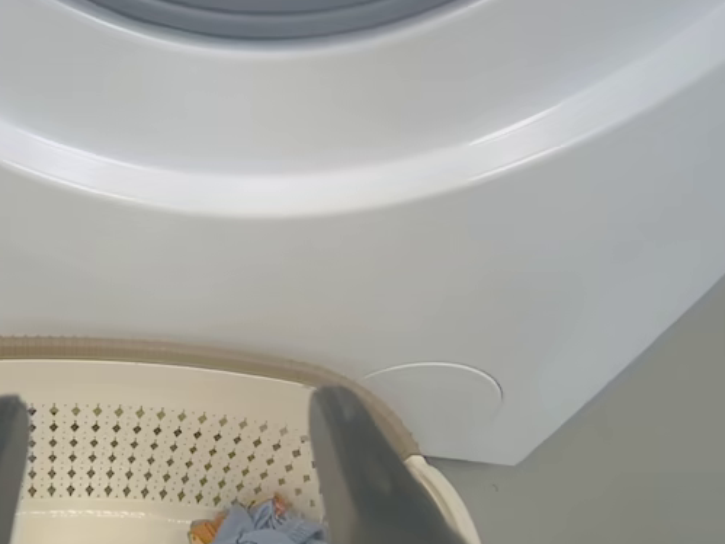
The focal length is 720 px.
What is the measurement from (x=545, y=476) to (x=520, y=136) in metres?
0.31

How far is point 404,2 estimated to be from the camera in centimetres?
27.7

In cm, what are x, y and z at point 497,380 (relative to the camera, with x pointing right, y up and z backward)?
(7.7, -6.5, -44.6)

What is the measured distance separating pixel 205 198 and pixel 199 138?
28 millimetres

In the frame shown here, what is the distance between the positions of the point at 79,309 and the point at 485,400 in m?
0.26

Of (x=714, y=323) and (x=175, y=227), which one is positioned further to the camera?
(x=714, y=323)

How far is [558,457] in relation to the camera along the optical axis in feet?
1.83

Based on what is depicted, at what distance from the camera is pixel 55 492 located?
39.5cm

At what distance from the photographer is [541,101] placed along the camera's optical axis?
0.31 metres

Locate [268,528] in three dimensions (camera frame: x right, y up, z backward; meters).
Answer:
(-0.050, -0.138, -0.374)

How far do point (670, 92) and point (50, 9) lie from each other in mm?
242

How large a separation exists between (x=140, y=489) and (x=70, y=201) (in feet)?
0.68

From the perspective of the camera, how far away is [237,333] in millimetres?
383

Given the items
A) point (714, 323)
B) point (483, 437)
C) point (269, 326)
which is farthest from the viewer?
point (714, 323)

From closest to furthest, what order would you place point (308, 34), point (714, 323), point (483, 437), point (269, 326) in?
point (308, 34) → point (269, 326) → point (483, 437) → point (714, 323)

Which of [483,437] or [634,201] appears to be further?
[483,437]

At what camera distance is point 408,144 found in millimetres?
322

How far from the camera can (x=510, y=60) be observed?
0.994ft

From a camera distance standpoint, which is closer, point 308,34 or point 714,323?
point 308,34

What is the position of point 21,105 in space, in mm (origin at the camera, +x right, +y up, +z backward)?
(-141, 71, -274)

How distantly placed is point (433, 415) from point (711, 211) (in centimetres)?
19.6

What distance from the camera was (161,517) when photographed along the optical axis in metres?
0.43

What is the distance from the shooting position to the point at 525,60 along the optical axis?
30.4 centimetres
